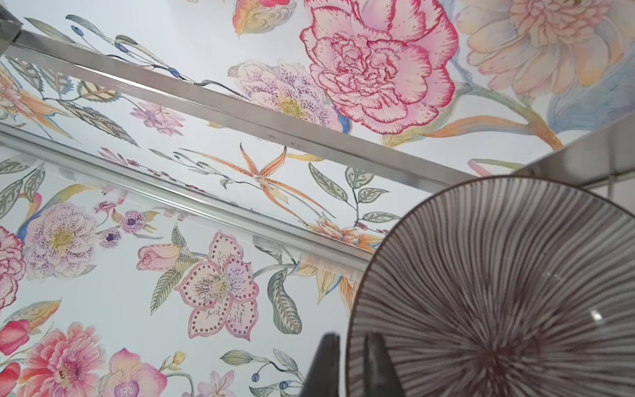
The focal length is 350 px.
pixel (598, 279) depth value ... 11.2 cm
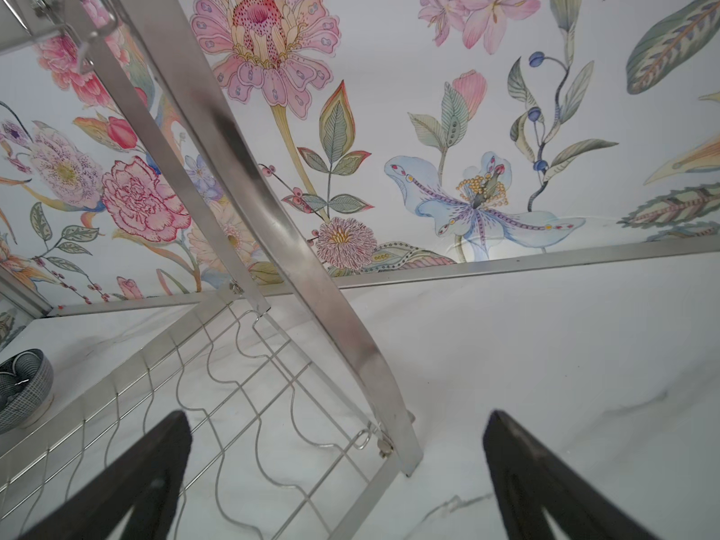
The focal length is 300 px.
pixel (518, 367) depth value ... 29.4 cm
